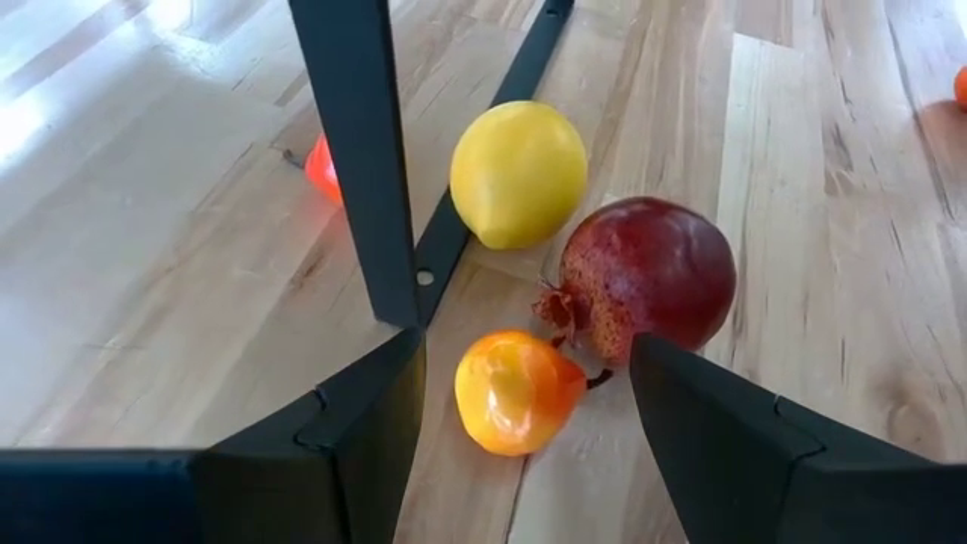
Operator: Is the pomegranate at (x=645, y=280) less than 0.018 meters away from the gripper tips or not? (yes/no)
Robot: No
Operator: For this image, determine the depth of the yellow lemon at (x=519, y=168).
Robot: 0.146 meters
Operator: Compute the distance along the gripper's forward axis from the finger tips to the small orange fruit at (x=519, y=384).
Robot: 0.010 meters
Operator: Where does the yellow lemon at (x=519, y=168) lie vertically with respect to the gripper's line of approach, according to the wrist camera?
Robot: 0.036 meters up
Operator: sideways + vertical offset from gripper axis to the small orange fruit at (x=519, y=384)
Robot: 0.002 meters left / 0.012 meters down
